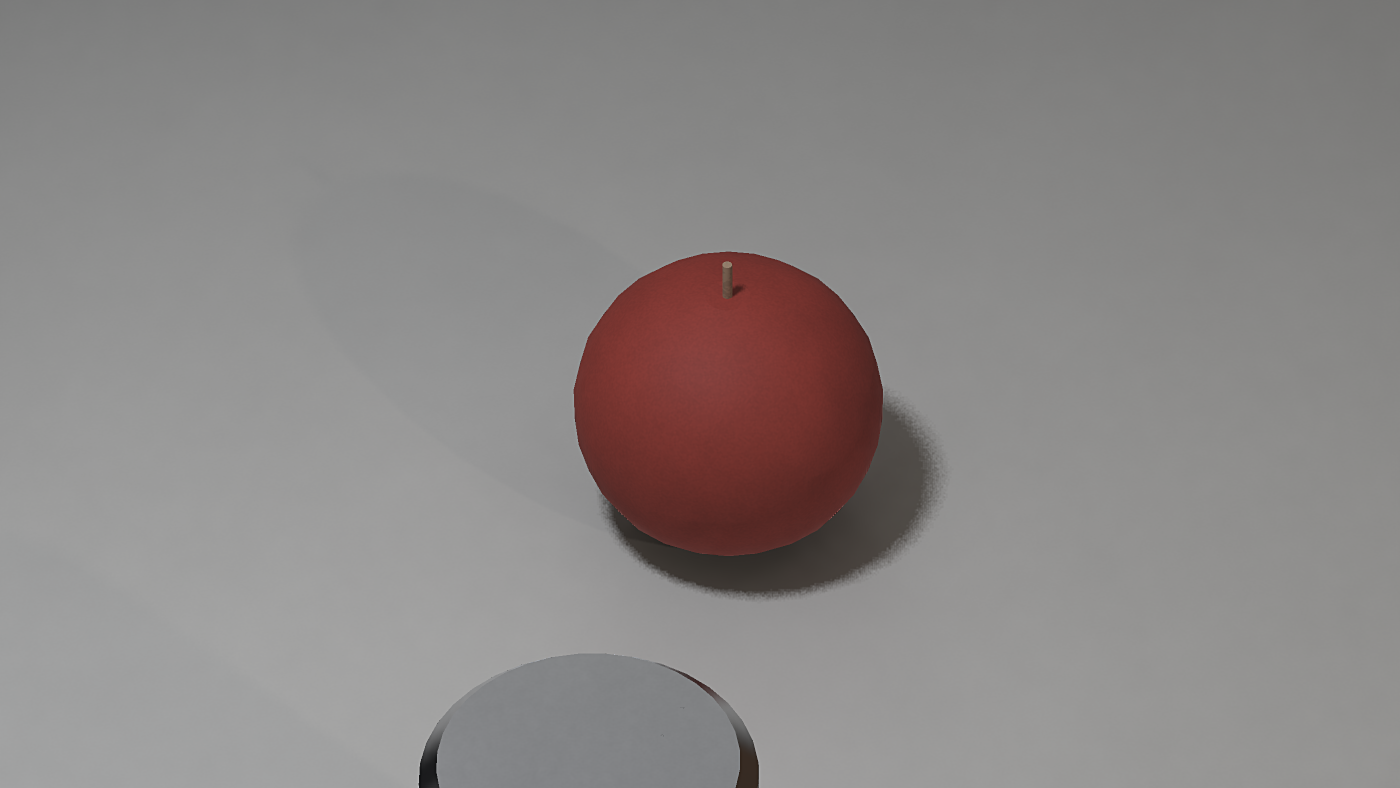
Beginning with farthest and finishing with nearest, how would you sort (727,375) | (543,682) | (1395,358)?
1. (1395,358)
2. (727,375)
3. (543,682)

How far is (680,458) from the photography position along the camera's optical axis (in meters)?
1.223

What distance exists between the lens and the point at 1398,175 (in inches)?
54.44

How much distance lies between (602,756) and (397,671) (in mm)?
185

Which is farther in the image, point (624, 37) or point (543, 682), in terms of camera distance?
point (624, 37)

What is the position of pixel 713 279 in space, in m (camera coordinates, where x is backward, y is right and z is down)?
(-1.239, 0.003, -0.029)

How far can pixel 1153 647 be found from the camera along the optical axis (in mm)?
1242

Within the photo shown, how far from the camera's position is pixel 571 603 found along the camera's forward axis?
4.122ft

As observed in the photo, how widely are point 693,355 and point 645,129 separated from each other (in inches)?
7.51

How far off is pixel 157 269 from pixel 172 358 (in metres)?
0.038

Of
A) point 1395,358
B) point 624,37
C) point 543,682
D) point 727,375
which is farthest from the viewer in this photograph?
point 624,37

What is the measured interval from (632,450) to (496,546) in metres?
0.062

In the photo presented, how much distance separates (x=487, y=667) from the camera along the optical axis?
48.79 inches

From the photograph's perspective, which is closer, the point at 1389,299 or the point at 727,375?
the point at 727,375

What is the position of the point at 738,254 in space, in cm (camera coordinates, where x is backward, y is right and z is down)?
(-125.5, 1.0, -3.6)

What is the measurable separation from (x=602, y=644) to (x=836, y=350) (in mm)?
96

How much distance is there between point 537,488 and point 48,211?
0.598ft

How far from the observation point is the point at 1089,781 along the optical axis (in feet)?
3.962

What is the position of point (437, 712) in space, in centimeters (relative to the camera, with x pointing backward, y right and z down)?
(-122.8, -6.6, 8.0)

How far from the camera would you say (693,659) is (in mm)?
1241

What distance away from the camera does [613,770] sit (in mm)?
1060

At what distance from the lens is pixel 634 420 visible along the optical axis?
1.227m
